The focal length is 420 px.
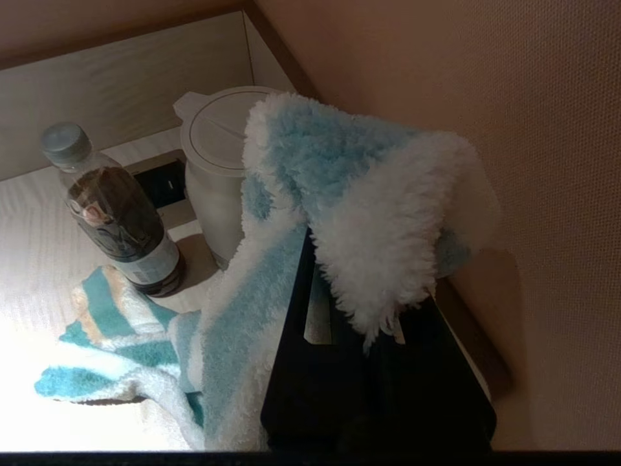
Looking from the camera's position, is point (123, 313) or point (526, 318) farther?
point (123, 313)

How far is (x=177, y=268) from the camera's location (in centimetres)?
47.9

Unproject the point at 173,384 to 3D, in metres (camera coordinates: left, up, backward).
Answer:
(0.137, -0.151, -0.418)

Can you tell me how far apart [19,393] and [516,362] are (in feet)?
1.570

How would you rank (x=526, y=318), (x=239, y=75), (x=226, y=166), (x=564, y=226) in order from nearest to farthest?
(x=564, y=226) → (x=526, y=318) → (x=226, y=166) → (x=239, y=75)

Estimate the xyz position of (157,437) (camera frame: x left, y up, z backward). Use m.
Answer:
(0.152, -0.202, -0.411)

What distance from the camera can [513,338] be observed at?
280 millimetres

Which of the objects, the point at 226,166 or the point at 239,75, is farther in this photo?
the point at 239,75

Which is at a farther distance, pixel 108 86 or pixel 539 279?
pixel 108 86

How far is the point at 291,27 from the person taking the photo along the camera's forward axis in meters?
0.442

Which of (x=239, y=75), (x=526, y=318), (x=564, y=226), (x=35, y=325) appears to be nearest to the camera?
(x=564, y=226)

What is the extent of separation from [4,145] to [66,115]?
0.090 metres

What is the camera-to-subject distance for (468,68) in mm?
225

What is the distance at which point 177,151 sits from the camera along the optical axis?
60.9 cm

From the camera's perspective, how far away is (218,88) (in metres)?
0.616

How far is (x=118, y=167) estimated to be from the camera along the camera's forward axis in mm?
356

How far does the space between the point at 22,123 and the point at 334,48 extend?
0.429 m

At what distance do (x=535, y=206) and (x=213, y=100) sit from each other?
29.8 cm

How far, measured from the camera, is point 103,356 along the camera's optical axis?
0.438 m

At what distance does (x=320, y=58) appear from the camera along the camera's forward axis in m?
0.402

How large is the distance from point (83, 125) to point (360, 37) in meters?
0.434

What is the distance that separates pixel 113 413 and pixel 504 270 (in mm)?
396

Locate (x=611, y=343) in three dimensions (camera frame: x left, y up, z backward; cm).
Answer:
(-15.0, -5.5, -20.3)
